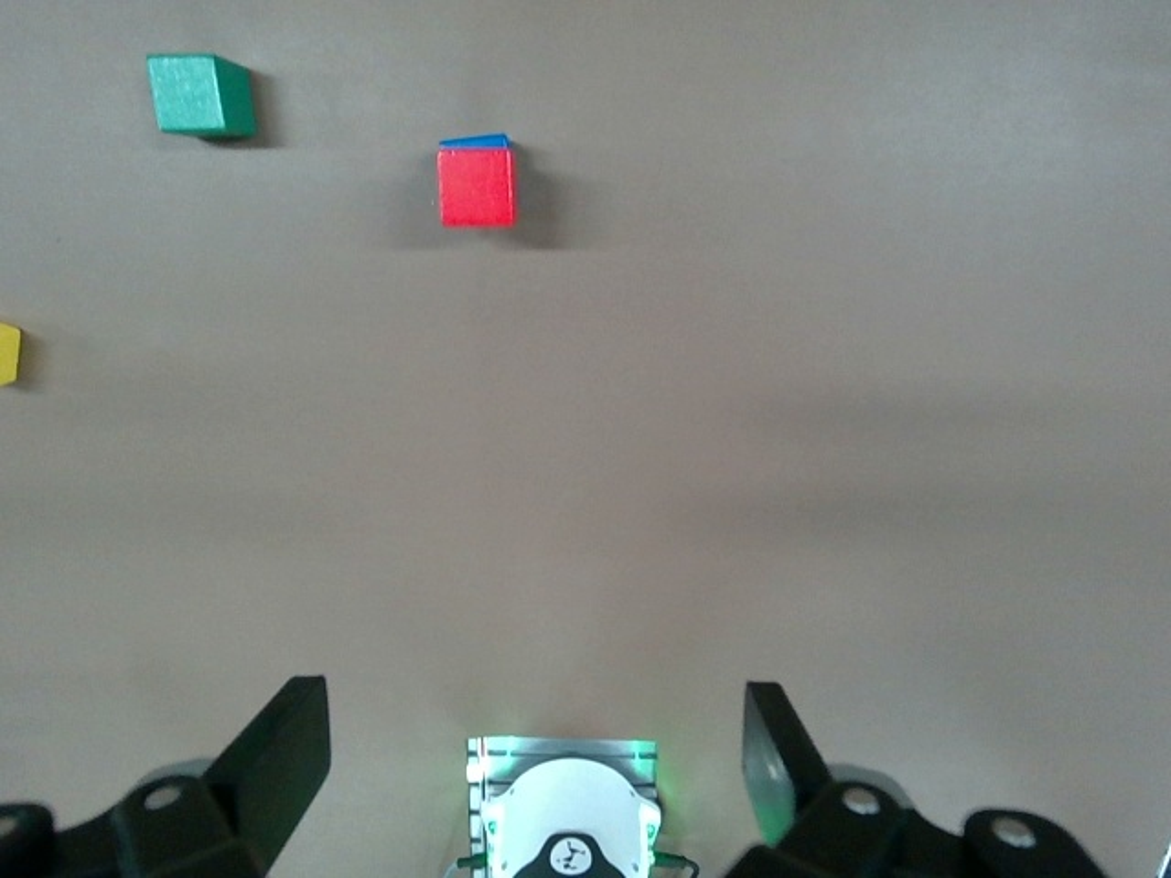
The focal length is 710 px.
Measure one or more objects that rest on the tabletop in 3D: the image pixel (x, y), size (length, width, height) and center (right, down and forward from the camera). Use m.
green cube: [196, 96], [0.056, 0.051, 0.050], [-0.276, -0.249, 0.521] m

